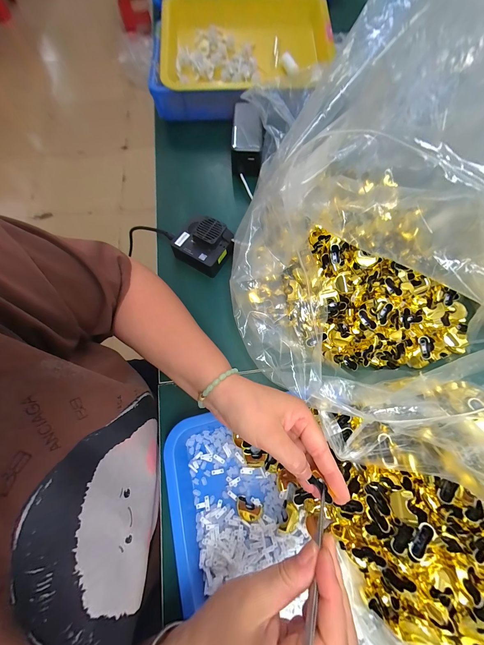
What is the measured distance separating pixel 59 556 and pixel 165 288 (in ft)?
0.81

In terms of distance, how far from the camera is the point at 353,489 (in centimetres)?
25.4

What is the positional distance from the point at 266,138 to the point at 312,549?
55.9 centimetres

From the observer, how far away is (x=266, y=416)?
219 mm

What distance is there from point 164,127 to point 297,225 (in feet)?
1.31

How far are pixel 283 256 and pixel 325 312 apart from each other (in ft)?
0.36

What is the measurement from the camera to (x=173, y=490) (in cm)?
27.5

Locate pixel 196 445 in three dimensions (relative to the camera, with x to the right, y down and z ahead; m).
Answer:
(-0.056, 0.151, 0.295)

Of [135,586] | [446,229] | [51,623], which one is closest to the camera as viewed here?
[51,623]

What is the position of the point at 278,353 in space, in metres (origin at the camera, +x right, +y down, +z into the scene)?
(0.048, 0.041, 0.314)

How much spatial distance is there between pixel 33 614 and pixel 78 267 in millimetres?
247

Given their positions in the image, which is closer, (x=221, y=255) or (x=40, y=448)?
(x=40, y=448)

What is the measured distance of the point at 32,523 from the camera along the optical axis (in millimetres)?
163

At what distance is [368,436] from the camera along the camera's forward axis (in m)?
0.24

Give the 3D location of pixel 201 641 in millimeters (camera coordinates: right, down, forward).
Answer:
(-28, 220, 166)

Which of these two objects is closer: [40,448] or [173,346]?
[40,448]

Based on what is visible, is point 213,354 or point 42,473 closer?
point 42,473

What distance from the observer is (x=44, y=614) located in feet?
0.50

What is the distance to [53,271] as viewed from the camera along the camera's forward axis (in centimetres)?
20.6

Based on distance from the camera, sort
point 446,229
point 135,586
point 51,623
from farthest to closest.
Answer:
point 446,229 → point 135,586 → point 51,623

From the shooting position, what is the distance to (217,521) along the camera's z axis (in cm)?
26.4

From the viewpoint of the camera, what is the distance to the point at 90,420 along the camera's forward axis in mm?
196

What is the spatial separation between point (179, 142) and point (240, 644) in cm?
67.0
